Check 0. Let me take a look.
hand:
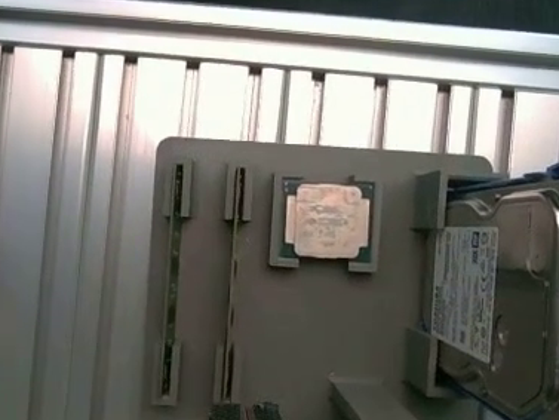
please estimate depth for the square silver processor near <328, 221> 13.9 inches
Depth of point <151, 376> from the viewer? 13.8 inches
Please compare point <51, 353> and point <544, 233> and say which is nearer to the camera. Point <544, 233>
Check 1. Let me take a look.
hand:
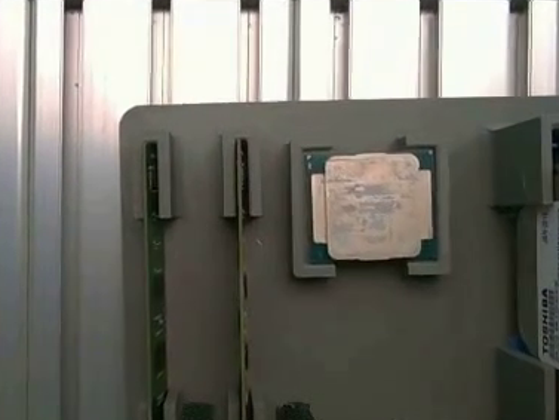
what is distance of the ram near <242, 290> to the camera 9.4 inches
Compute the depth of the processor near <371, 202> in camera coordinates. 9.6 inches
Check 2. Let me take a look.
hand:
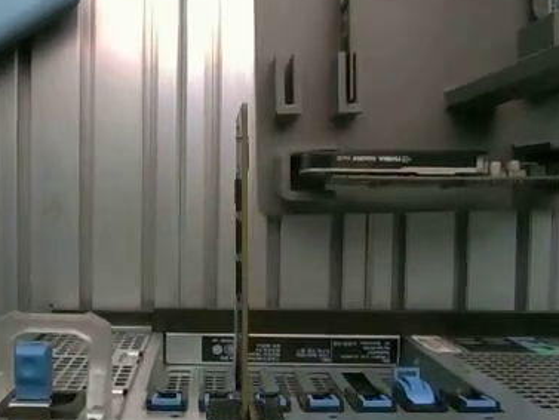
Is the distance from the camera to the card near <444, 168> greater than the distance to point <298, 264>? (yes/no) No
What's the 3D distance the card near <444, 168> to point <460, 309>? 4.9 inches
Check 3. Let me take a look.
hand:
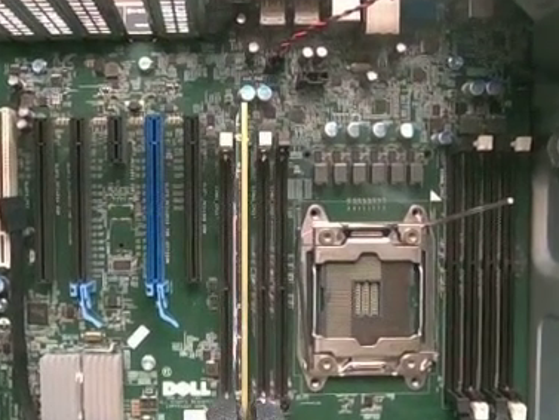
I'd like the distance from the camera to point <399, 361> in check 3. 13.0 inches
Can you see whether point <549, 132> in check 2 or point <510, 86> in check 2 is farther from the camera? Point <549, 132> in check 2
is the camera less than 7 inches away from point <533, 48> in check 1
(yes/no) No
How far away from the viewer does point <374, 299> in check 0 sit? 14.4 inches
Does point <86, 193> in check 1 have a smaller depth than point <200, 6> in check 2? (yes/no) Yes
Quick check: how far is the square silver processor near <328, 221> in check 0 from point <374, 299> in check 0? 2.3 inches
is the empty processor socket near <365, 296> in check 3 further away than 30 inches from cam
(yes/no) No
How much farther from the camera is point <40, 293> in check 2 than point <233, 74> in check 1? 3.6 inches
